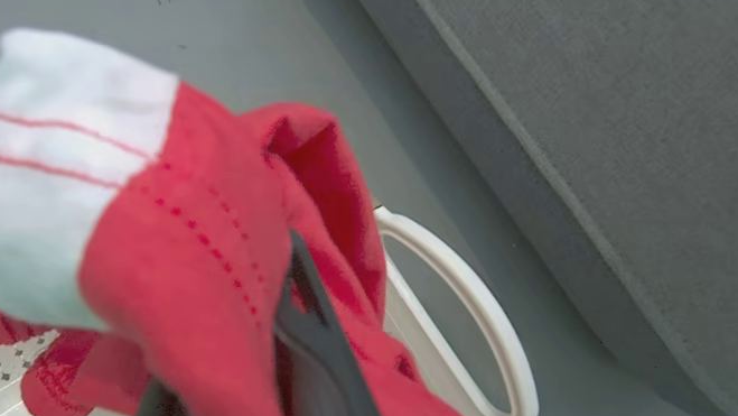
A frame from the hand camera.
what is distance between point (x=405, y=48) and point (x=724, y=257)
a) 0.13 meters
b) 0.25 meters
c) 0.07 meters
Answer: b) 0.25 meters
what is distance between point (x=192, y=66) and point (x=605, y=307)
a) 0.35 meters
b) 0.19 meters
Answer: a) 0.35 meters
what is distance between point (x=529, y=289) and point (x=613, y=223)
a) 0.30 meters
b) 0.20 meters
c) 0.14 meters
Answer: c) 0.14 meters
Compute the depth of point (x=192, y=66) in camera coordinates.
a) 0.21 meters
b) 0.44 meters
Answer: b) 0.44 meters
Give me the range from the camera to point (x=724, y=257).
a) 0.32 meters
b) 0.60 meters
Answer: a) 0.32 meters
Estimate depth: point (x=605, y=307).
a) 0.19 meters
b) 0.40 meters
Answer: b) 0.40 meters
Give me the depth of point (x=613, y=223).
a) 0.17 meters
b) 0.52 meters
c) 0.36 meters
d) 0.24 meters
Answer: c) 0.36 meters
